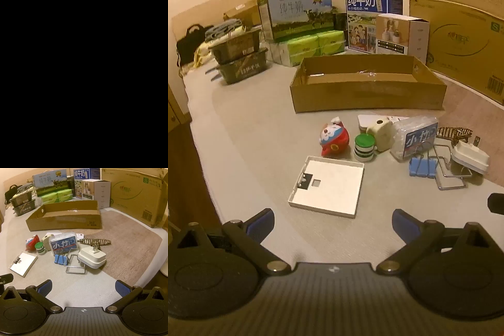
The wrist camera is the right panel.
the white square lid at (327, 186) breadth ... 9 cm.
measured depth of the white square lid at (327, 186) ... 26 cm.
